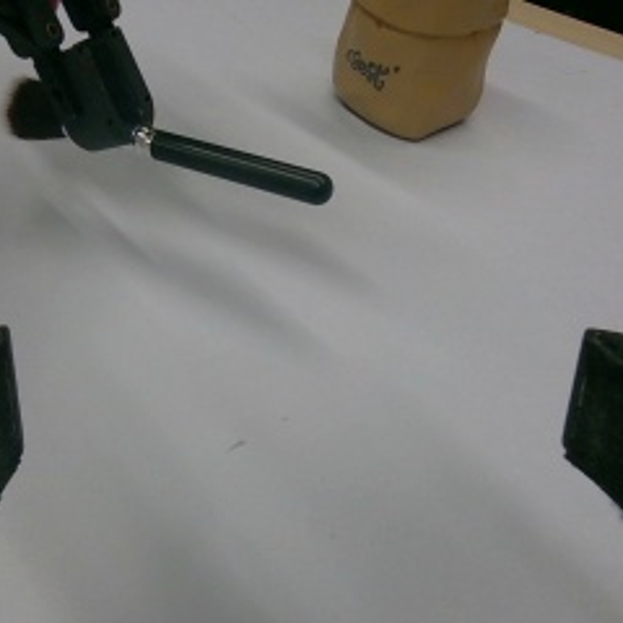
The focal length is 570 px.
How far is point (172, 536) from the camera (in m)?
0.17
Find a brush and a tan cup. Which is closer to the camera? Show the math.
Brush: at (240, 164), depth ≈ 21.0 cm
Tan cup: at (414, 61), depth ≈ 28.0 cm
Depths: 21.0 < 28.0
Answer: brush
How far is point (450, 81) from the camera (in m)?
0.29
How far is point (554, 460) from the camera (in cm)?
18.6
